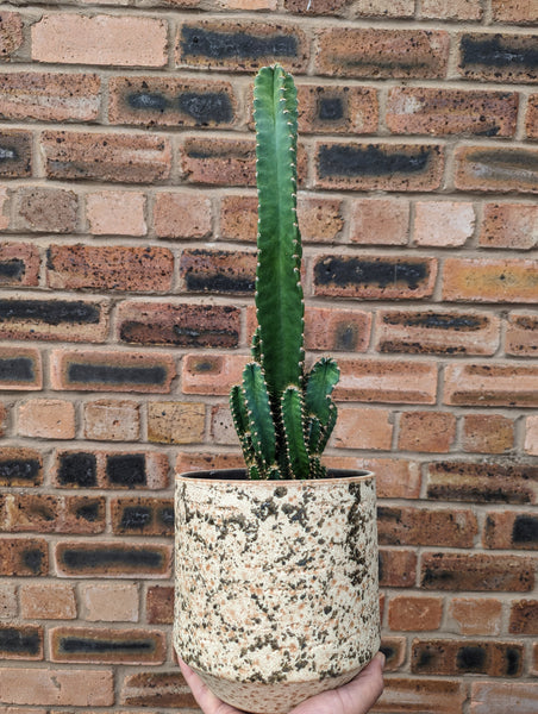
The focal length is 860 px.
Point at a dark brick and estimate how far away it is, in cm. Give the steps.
Position in the image: (241, 45)
Edge pixels: (179, 43), (306, 47)
Apparent size = sqrt((306 - 179)**2 + (47 - 43)**2) = 127 px
True size ~ 19.3 cm
Distance from the camera = focal length * true size / apparent size = 860 * 19.3 / 127 = 130.7 cm
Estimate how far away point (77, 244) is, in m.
1.325
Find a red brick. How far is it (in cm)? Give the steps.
Position in the image: (382, 52)
Edge pixels: (318, 52), (448, 54)
Apparent size = sqrt((448 - 318)**2 + (54 - 52)**2) = 130 px
True size ~ 19.7 cm
Distance from the camera = focal length * true size / apparent size = 860 * 19.7 / 130 = 130.3 cm
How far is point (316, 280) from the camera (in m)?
1.322
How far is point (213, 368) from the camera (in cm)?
133.6
